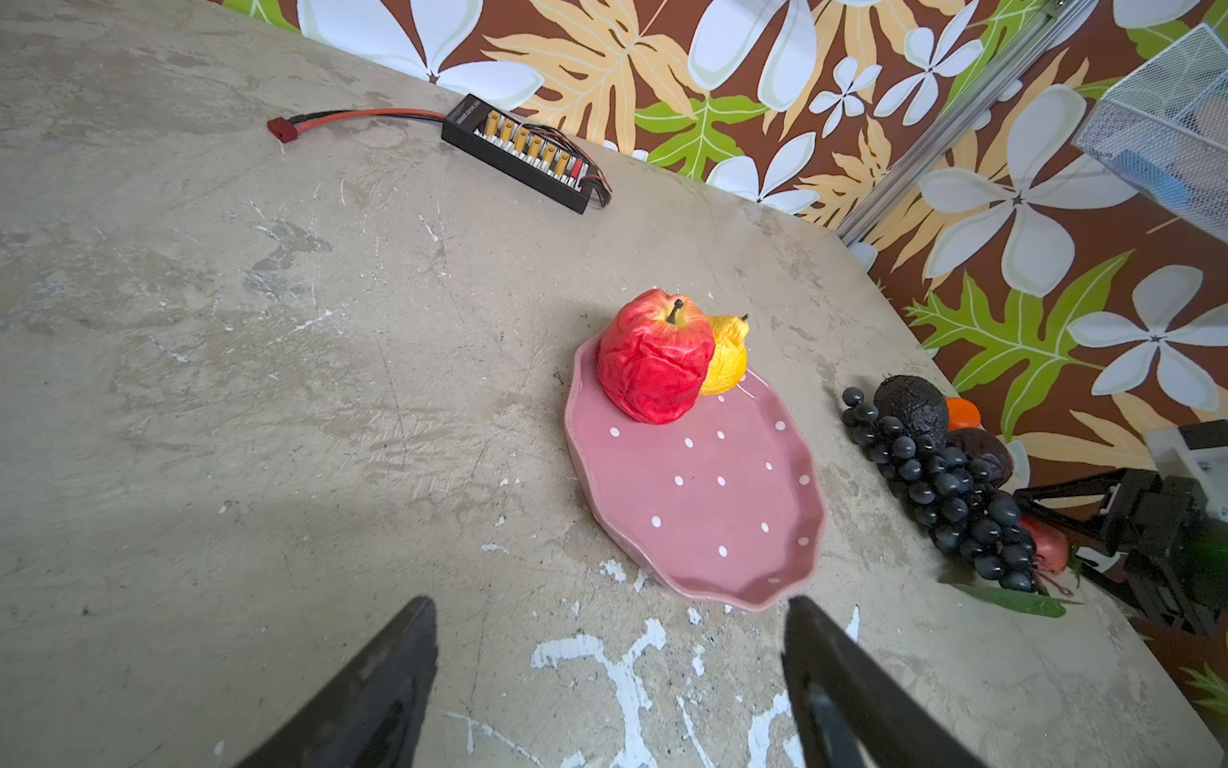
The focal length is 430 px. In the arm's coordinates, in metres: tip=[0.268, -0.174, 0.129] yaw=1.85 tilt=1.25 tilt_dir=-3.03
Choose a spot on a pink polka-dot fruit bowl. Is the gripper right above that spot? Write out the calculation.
Pink polka-dot fruit bowl: at (705, 497)
Where the gripper would land: (480, 702)
Offset right in the picture ≈ 0.119 m
Offset up in the picture ≈ 0.105 m
Picture right, in the arm's axes = (cos(yaw), sin(yaw)) = (cos(1.85), sin(1.85)) = (-0.276, 0.961)
Picture up, in the arm's axes = (-sin(yaw), cos(yaw)) = (-0.961, -0.276)
Move = offset right · picture right + offset up · picture up = 0.119 · (-0.276, 0.961) + 0.105 · (-0.961, -0.276) = (-0.134, 0.085) m
Goal = tip + move = (0.268, -0.174) + (-0.134, 0.085) = (0.134, -0.089) m
Length of the move = √((-0.134)² + 0.085²) = 0.159 m
Lined up (within 0.02 m)? 0.159 ≥ 0.02, so no
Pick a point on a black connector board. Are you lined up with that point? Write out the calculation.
Black connector board: at (488, 132)
Where the gripper would land: (480, 702)
Offset right in the picture ≈ -0.080 m
Offset up in the picture ≈ 0.396 m
Picture right, in the arm's axes = (cos(yaw), sin(yaw)) = (cos(1.85), sin(1.85)) = (-0.276, 0.961)
Picture up, in the arm's axes = (-sin(yaw), cos(yaw)) = (-0.961, -0.276)
Move = offset right · picture right + offset up · picture up = -0.080 · (-0.276, 0.961) + 0.396 · (-0.961, -0.276) = (-0.358, -0.186) m
Goal = tip + move = (0.268, -0.174) + (-0.358, -0.186) = (-0.090, -0.360) m
Length of the move = √((-0.358)² + (-0.186)²) = 0.403 m
Lined up (within 0.02 m)? 0.403 ≥ 0.02, so no
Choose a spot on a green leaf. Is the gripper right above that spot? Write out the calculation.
Green leaf: at (1030, 603)
Where the gripper would land: (480, 702)
Offset right in the picture ≈ 0.389 m
Offset up in the picture ≈ 0.072 m
Picture right, in the arm's axes = (cos(yaw), sin(yaw)) = (cos(1.85), sin(1.85)) = (-0.276, 0.961)
Picture up, in the arm's axes = (-sin(yaw), cos(yaw)) = (-0.961, -0.276)
Move = offset right · picture right + offset up · picture up = 0.389 · (-0.276, 0.961) + 0.072 · (-0.961, -0.276) = (-0.177, 0.354) m
Goal = tip + move = (0.268, -0.174) + (-0.177, 0.354) = (0.091, 0.180) m
Length of the move = √((-0.177)² + 0.354²) = 0.396 m
Lined up (within 0.02 m)? 0.396 ≥ 0.02, so no
